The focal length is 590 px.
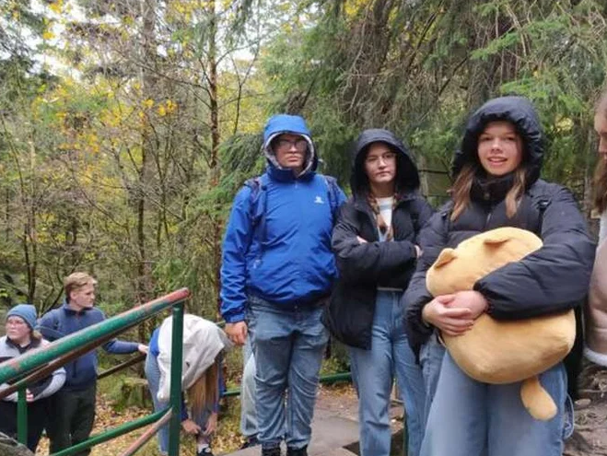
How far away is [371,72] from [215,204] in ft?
7.06

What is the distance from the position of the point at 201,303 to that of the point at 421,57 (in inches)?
191

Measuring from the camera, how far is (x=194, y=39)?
6.77m

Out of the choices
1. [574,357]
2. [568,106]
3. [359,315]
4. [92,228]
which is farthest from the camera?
[92,228]

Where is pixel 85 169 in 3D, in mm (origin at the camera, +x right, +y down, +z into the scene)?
(-3953, -1066, 10637)

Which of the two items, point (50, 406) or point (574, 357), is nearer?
point (574, 357)

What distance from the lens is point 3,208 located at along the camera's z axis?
40.7 ft

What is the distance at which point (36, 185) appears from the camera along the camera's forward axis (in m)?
11.5

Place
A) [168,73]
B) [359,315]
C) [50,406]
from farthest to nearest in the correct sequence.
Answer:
[168,73] > [50,406] > [359,315]

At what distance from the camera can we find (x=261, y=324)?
2811mm

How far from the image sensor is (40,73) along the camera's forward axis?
13545 millimetres

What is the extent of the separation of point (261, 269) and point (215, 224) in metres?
5.33

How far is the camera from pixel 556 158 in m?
4.48

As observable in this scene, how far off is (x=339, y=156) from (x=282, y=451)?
119 inches

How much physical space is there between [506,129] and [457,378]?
92 centimetres

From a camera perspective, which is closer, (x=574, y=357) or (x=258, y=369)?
(x=574, y=357)

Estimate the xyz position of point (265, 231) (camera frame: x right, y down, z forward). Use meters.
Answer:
(-0.18, 0.02, 2.88)

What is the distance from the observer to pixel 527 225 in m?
2.11

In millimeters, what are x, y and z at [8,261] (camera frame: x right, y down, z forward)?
(-6947, 783, 13825)

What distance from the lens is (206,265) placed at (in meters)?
8.25

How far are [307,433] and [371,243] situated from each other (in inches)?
43.8

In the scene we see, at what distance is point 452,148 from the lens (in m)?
4.81

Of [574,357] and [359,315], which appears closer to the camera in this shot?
[574,357]
